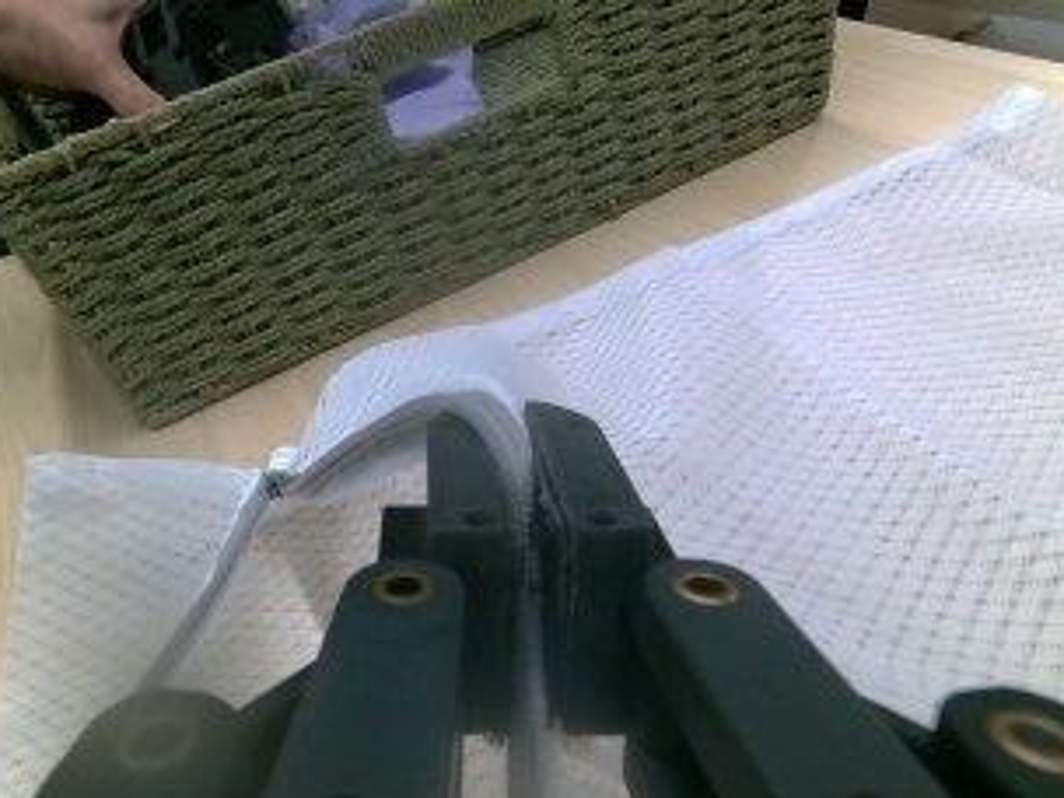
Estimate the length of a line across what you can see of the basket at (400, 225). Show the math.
Actual span ≈ 37.1 cm
Edges: (45, 291), (831, 49)
Span in the image = sqrt((831 - 45)^2 + (291 - 49)^2) = 822 px
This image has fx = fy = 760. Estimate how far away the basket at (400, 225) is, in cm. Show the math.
Distance = focal length * actual span / span in the image = 760 * 37.1 / 822 = 34.3 cm
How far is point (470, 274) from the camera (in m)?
0.353
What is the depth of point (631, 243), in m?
0.352
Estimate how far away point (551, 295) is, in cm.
33.9
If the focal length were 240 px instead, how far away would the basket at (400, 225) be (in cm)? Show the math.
Distance = focal length * actual span / span in the image = 240 * 37.1 / 822 = 10.8 cm
